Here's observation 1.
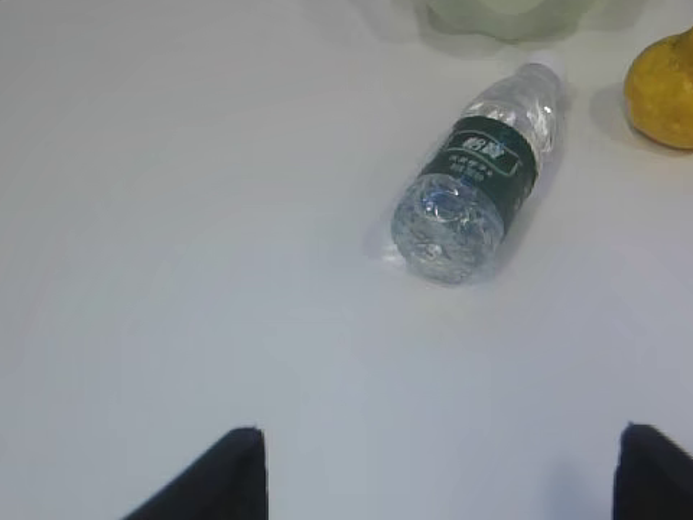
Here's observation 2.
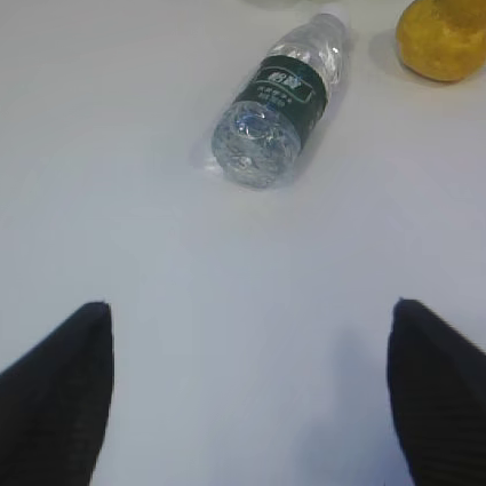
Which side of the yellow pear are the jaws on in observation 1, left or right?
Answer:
Left.
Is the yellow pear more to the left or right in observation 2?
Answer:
Right.
